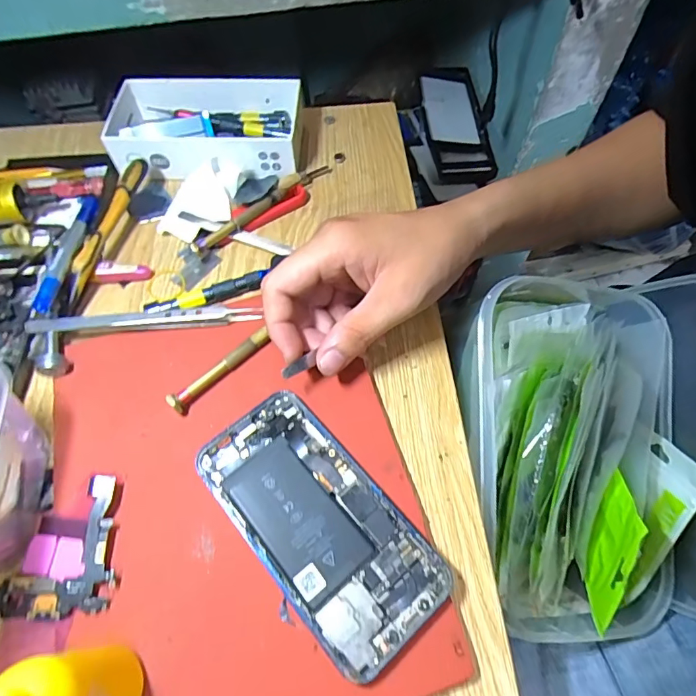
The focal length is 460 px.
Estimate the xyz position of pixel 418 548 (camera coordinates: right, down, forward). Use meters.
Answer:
(0.037, 0.105, 0.243)

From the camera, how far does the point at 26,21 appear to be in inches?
20.04

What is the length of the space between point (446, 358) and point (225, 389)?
0.482 feet

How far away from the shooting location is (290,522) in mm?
250

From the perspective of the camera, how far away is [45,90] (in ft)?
2.41

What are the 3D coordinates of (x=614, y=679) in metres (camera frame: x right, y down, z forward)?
(0.166, 0.206, 0.288)

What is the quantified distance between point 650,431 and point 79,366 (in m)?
0.38

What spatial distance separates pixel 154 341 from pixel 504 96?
67.6cm

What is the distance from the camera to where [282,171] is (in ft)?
1.29

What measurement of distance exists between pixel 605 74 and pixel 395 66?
703mm

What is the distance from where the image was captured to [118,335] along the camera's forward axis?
1.038 feet

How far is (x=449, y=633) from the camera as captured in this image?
0.752ft

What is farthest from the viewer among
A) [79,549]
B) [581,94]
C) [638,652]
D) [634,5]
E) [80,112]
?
[80,112]

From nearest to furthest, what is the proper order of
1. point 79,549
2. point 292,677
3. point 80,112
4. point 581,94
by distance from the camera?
point 292,677, point 79,549, point 581,94, point 80,112

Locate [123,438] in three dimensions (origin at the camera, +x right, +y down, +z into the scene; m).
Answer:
(-0.135, 0.054, 0.280)

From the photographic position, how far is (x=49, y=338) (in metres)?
0.30

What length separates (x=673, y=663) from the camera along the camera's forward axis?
0.29 metres

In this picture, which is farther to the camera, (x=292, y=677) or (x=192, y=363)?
(x=192, y=363)

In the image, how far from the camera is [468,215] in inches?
10.97

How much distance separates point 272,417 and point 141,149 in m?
0.26

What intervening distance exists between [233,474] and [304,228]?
8.01 inches

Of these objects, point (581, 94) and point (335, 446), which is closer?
point (335, 446)

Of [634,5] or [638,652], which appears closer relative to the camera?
[638,652]
